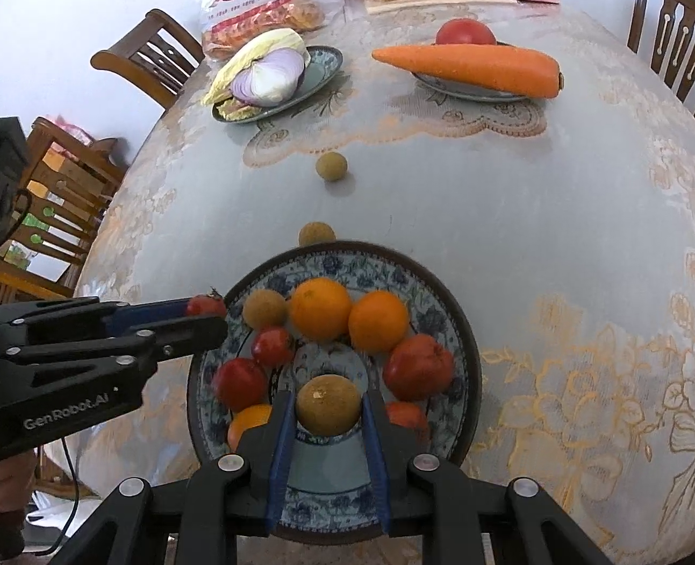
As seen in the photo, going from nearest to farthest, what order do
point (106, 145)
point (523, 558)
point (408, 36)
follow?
point (523, 558), point (408, 36), point (106, 145)

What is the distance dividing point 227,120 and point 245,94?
0.134ft

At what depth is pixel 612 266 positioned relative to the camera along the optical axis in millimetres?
169

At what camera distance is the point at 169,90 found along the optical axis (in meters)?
0.655

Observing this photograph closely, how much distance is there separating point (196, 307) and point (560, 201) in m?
0.249

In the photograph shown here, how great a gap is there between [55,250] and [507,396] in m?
0.828

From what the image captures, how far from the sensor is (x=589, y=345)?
15.4cm

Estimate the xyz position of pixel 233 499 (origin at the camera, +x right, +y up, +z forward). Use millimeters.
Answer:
(-27, -51, 63)

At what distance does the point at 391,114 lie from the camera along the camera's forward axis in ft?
0.937

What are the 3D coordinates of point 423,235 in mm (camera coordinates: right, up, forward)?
(51, 32, 217)

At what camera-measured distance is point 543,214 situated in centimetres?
19.9

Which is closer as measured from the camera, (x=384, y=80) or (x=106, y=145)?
(x=384, y=80)

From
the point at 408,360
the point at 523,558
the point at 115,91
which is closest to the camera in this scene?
the point at 523,558

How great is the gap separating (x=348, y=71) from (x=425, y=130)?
167 millimetres

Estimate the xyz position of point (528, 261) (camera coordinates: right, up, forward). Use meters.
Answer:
(0.115, 0.015, 0.188)

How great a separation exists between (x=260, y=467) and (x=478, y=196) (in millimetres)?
217

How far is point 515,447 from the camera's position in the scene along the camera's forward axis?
0.473 feet

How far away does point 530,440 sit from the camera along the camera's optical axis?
143 mm

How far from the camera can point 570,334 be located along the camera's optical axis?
0.528ft

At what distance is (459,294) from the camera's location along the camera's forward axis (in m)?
0.192

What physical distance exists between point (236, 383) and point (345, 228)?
0.428 feet

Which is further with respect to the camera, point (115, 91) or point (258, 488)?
point (115, 91)

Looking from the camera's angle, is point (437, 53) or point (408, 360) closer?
point (408, 360)
